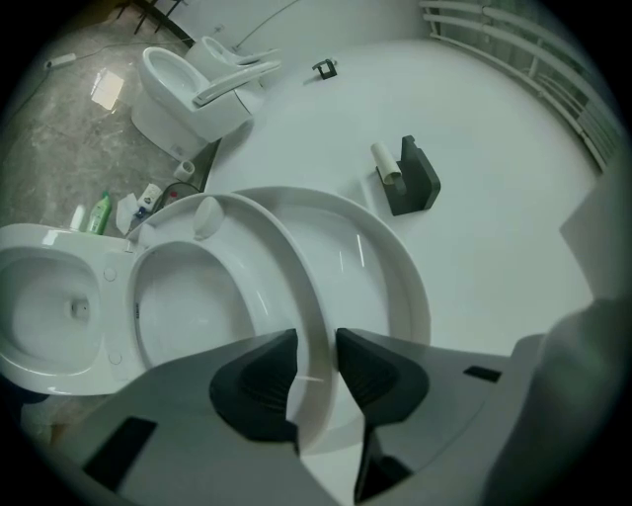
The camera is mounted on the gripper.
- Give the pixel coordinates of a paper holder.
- column 409, row 176
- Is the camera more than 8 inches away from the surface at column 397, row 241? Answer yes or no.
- No
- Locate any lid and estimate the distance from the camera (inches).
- column 390, row 288, 6.0 inches
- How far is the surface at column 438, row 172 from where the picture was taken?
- 12.9 inches
